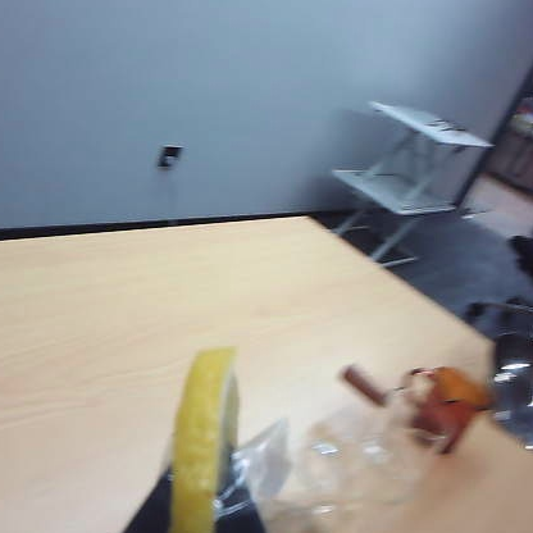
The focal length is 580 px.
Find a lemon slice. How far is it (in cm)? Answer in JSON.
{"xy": [201, 445], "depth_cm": 9.0}
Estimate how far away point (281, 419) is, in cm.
50.5
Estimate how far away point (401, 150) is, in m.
3.207
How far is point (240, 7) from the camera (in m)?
2.101
